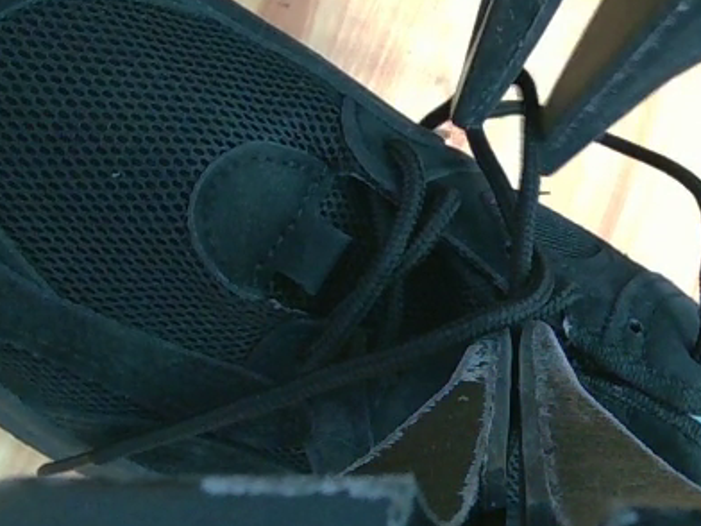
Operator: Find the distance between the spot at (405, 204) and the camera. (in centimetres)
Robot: approx. 14 cm
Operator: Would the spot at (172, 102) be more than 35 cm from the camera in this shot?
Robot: no
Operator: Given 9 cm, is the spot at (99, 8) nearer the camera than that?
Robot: no
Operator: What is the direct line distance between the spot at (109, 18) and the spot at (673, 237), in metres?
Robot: approx. 0.23 m
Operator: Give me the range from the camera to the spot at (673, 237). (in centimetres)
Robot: approx. 30 cm
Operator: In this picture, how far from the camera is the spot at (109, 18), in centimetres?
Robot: approx. 14 cm
